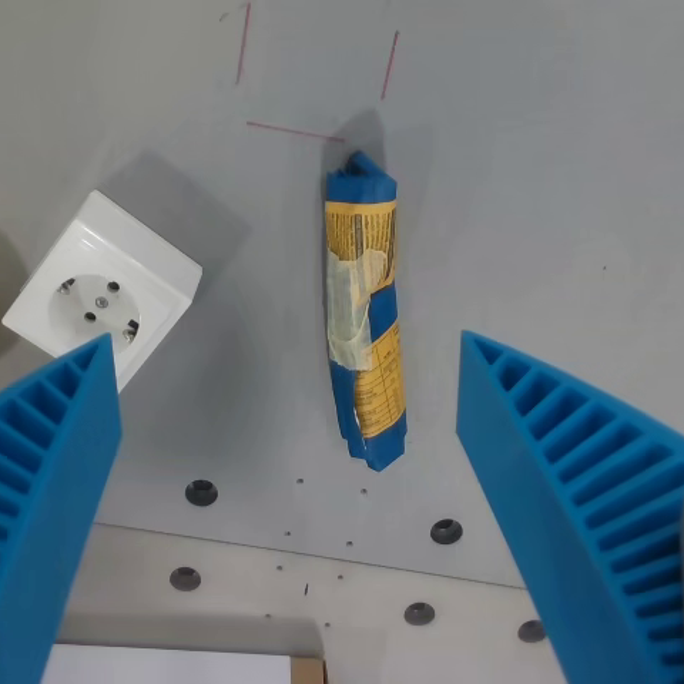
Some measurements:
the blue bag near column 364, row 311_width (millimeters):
34
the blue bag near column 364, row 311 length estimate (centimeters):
15.5
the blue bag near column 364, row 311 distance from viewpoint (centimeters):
39.7
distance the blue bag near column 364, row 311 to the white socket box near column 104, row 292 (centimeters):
11.9
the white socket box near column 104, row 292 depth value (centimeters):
39.0
